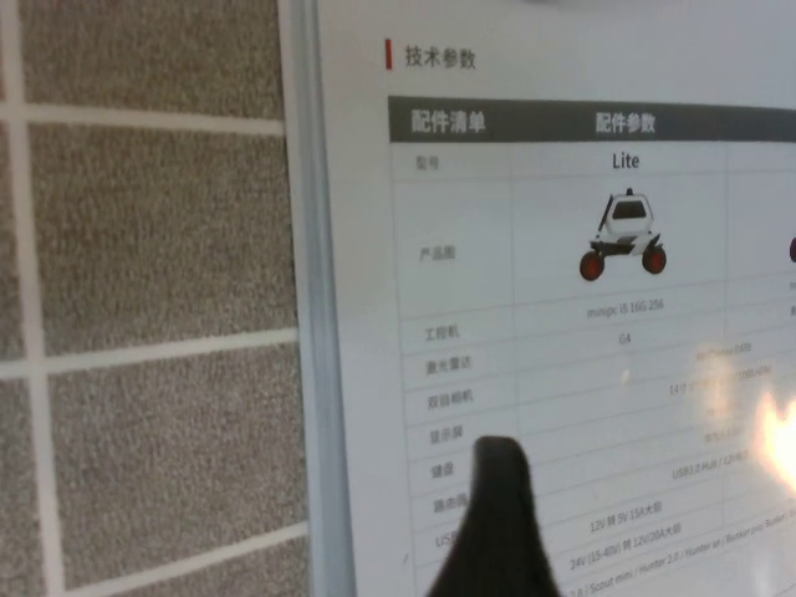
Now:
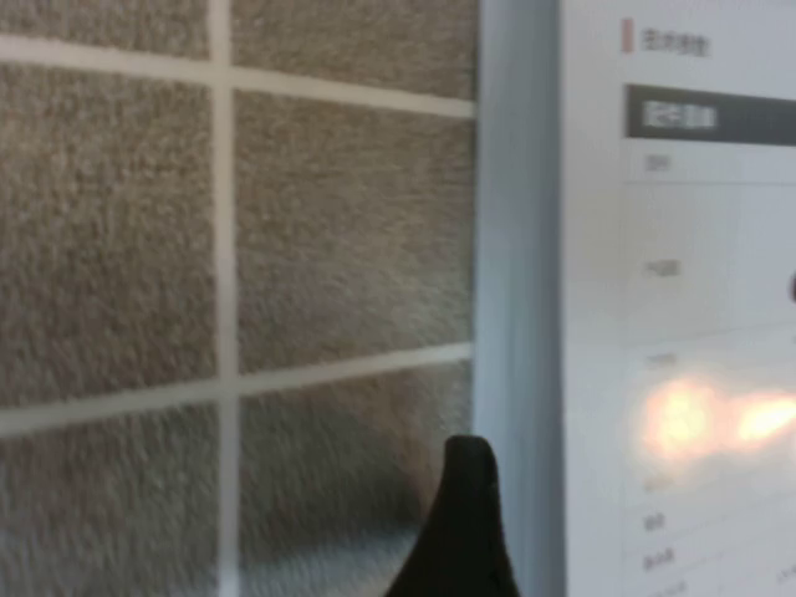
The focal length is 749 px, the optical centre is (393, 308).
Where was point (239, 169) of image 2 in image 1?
[37, 188]
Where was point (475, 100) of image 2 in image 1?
[280, 118]
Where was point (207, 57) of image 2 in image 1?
[2, 98]
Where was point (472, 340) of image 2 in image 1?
[293, 325]
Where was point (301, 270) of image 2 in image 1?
[104, 269]
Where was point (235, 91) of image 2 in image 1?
[30, 123]
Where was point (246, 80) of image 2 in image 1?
[40, 114]
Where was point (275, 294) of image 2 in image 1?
[79, 289]
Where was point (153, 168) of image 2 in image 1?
out of view
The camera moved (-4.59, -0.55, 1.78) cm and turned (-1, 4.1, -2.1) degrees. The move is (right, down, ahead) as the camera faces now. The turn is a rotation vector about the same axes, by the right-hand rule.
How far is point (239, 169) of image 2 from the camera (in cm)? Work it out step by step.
Match in image 1: (37, 188)
Lens distortion: small
Corrected for the turn = (37, 188) rotated by (1, -4.1, 2.1) degrees = (-27, 155)
Disparity in x = -27 - 239 = -266 px
Pixels from centre = -27 - 393 = -420 px
Depth = (focal length * move right - pixels from centre * move ahead) / disparity = (749 * (-4.59) - (-420) * 1.78) / (-266) = (-3437.91 - (-747.6)) / (-266) = -2690.31 / (-266) = 10.1 cm
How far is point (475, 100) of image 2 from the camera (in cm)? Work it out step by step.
Match in image 1: (280, 118)
Lens distortion: small
Corrected for the turn = (280, 118) rotated by (1, -4.1, 2.1) degrees = (231, 96)
Disparity in x = 231 - 475 = -244 px
Pixels from centre = 231 - 393 = -162 px
Depth = (focal length * move right - pixels from centre * move ahead) / disparity = (749 * (-4.59) - (-162) * 1.78) / (-244) = (-3437.91 - (-288.36)) / (-244) = -3149.55 / (-244) = 12.9 cm
